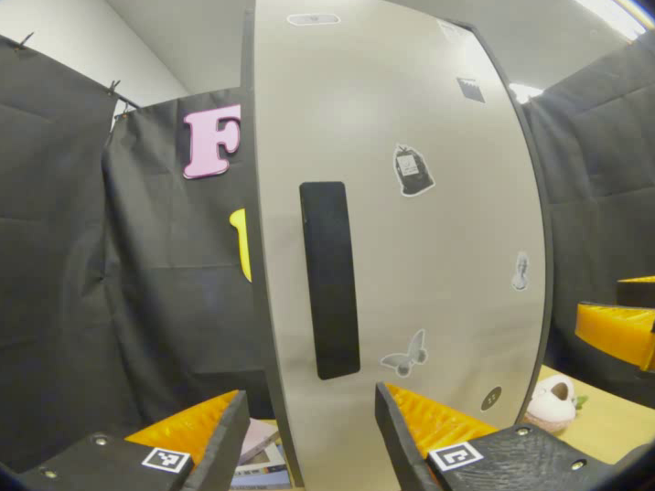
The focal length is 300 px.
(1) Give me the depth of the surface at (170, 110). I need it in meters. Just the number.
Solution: 0.913
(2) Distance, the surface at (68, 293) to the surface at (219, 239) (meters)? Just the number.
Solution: 0.559
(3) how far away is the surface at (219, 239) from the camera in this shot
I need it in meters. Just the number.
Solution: 0.911
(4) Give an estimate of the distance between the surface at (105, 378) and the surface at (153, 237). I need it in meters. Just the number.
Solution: 0.609
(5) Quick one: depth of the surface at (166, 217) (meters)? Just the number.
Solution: 0.887
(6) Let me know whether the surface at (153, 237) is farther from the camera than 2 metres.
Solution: no
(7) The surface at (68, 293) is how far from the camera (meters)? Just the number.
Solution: 0.629
